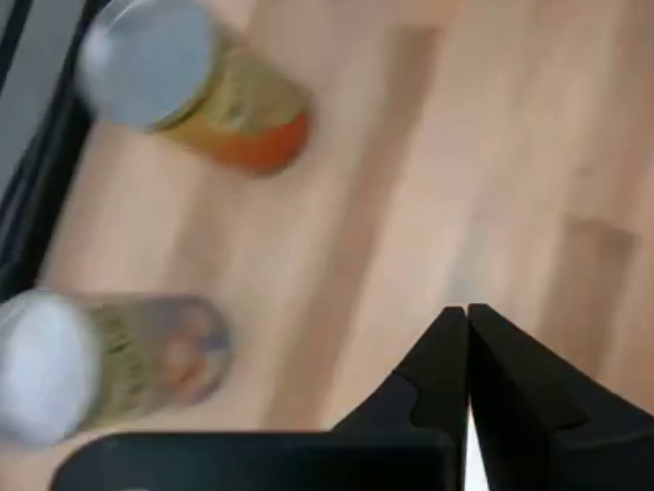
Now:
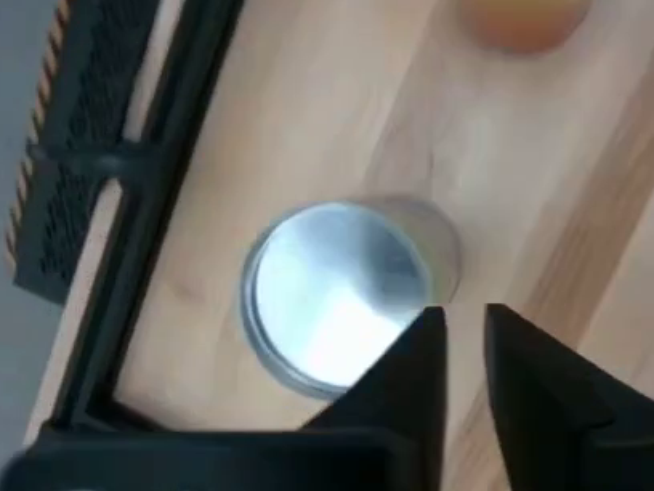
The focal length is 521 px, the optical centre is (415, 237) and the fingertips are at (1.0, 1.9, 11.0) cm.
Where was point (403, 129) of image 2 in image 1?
[186, 245]
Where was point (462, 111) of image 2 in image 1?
[227, 228]
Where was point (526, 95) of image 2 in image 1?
[271, 208]
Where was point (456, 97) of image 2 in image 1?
[222, 215]
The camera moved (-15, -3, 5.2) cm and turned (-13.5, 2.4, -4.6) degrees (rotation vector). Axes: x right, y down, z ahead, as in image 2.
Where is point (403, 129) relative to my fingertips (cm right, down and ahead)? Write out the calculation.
Same point in image 1: (186, 245)
Lens distortion: small
Without the rotation = (186, 245) rotated by (13.5, -2.4, 4.6) degrees = (157, 99)
Parallax in x = 157 - 403 = -246 px
Pixels from centre = 157 - 415 = -258 px
Depth = (focal length · move right - pixels from centre · move ahead) / parallax = (521 · (-15) - (-258) · 5.2) / (-246) = (-7815 - (-1341.6)) / (-246) = -6473.4 / (-246) = 26.3 cm
Right of the camera = (x - centre x) · depth / focal length = (403 - 415) · 26.3 / 521 = -0.6 cm
Down from the camera = (y - centre y) · depth / focal length = (129 - 237) · 26.3 / 521 = -5.5 cm
From the fingertips = (right, down, depth) - fingertips = (-0.6, -5.5, 26.3) - (1.0, 1.9, 11.0) = (-1.6, -7.4, 15.3) cm
Would closing now pinch that exact spot? no
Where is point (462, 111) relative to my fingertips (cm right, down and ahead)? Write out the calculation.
Same point in image 1: (227, 228)
Lens distortion: small
Without the rotation = (227, 228) rotated by (13.5, -2.4, 4.6) degrees = (201, 84)
Parallax in x = 201 - 462 = -261 px
Pixels from centre = 201 - 415 = -214 px
Depth = (focal length · move right - pixels from centre · move ahead) / parallax = (521 · (-15) - (-214) · 5.2) / (-261) = (-7815 - (-1112.8)) / (-261) = -6702.2 / (-261) = 25.7 cm
Right of the camera = (x - centre x) · depth / focal length = (462 - 415) · 25.7 / 521 = 2.3 cm
Down from the camera = (y - centre y) · depth / focal length = (111 - 237) · 25.7 / 521 = -6.2 cm
From the fingertips = (right, down, depth) - fingertips = (2.3, -6.2, 25.7) - (1.0, 1.9, 11.0) = (1.3, -8.1, 14.7) cm
Would closing now pinch that exact spot? no
